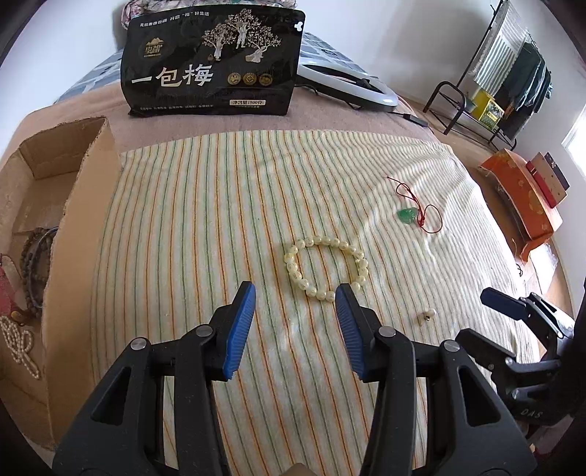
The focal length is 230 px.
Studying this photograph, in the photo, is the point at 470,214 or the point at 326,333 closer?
the point at 326,333

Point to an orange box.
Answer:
(520, 201)

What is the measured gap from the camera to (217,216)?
0.565 feet

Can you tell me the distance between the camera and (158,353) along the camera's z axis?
0.065m

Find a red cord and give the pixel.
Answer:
(421, 218)

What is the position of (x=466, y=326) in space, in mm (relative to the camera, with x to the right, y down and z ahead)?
(179, 99, 168)

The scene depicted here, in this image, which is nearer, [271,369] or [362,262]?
[271,369]

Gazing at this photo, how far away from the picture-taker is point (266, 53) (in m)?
0.211

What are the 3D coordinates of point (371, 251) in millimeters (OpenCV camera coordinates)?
(67, 18, 187)

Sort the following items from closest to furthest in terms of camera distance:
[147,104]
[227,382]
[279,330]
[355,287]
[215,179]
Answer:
1. [227,382]
2. [279,330]
3. [355,287]
4. [215,179]
5. [147,104]

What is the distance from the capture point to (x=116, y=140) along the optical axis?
0.196 m

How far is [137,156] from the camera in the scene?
0.186 meters

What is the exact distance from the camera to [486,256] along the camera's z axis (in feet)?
0.756

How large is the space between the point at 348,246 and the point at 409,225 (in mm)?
89

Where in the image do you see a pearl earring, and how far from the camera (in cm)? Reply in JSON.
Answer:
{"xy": [426, 315], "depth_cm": 16.5}

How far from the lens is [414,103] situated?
1.561m

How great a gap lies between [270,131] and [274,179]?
73 mm

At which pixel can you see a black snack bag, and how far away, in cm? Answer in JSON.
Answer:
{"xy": [214, 62], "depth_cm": 20.7}

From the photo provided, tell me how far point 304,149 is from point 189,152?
0.406ft

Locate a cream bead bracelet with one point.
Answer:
[326, 267]

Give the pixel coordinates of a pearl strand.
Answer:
[18,340]

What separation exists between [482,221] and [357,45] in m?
1.591

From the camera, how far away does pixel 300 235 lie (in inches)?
7.10
